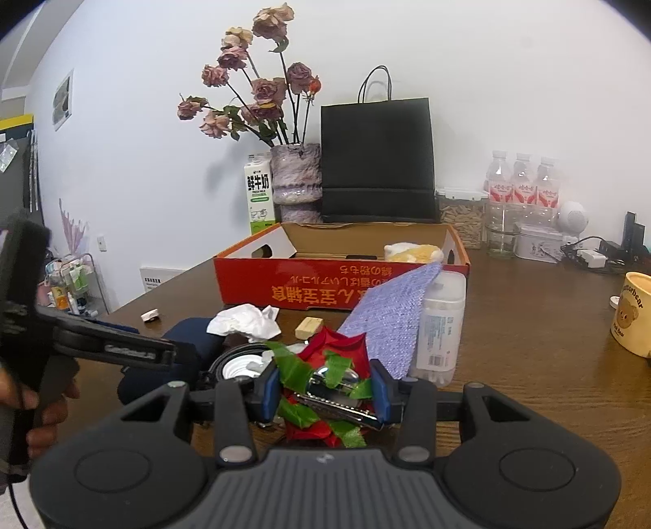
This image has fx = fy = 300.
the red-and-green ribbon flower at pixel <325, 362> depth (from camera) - 13.2 centimeters
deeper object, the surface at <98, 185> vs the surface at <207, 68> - the surface at <98, 185>
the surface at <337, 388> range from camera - 12.5 centimeters
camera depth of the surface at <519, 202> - 55.7 centimeters
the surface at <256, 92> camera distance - 52.5 centimeters
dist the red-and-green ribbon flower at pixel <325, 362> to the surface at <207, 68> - 75.8 centimeters
